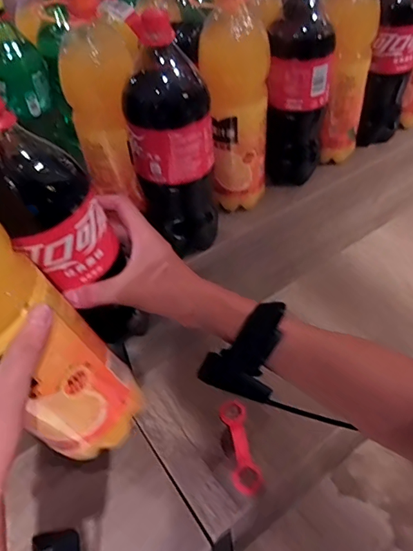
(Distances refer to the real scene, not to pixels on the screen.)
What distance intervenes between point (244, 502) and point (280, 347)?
322 mm

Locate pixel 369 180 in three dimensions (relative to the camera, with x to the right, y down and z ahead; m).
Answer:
(0.333, -0.195, 0.896)

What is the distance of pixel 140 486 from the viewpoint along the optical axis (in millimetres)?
663

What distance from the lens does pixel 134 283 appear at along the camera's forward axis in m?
0.414

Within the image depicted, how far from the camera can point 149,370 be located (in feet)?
2.523

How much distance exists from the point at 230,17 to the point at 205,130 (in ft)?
0.480

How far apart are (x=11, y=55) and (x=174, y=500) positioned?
71.1cm

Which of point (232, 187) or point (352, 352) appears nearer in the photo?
point (352, 352)

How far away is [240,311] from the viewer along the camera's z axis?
0.429 m

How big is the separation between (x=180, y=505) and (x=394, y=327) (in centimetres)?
46.8

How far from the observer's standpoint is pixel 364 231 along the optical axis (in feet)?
3.152

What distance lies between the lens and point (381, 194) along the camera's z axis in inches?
37.07

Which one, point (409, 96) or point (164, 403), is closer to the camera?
point (164, 403)

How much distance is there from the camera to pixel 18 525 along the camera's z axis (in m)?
0.633

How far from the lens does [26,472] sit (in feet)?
2.168

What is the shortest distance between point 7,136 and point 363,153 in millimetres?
700

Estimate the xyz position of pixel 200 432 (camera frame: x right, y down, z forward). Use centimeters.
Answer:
(-0.8, 23.8, 70.0)

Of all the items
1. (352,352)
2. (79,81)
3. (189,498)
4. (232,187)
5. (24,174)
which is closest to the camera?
(24,174)

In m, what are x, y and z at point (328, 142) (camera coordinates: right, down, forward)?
(0.220, -0.240, 0.791)

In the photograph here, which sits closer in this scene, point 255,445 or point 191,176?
point 191,176

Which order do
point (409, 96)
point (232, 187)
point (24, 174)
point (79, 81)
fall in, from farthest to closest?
point (409, 96) > point (232, 187) > point (79, 81) > point (24, 174)

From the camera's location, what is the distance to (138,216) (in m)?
0.446

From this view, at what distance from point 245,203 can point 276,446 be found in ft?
1.275
